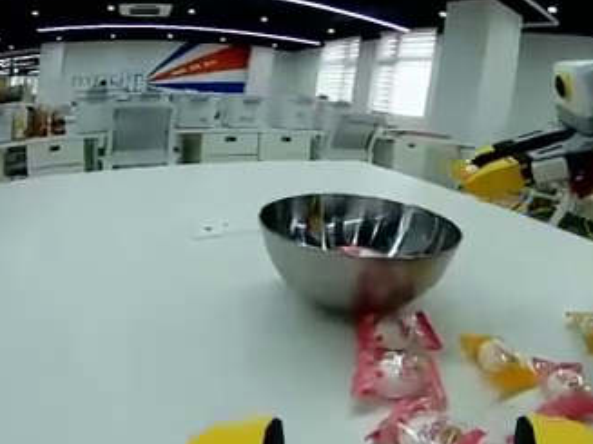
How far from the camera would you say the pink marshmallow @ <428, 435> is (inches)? Estimated at 7.5 in.
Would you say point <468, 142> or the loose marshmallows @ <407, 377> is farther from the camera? Point <468, 142>, it's more distant.
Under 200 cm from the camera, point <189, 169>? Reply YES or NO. YES
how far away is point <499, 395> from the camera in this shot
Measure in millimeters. 243 mm.
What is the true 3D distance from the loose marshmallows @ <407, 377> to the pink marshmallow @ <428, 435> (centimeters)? roughly 6.1 cm
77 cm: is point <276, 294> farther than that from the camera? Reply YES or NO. NO
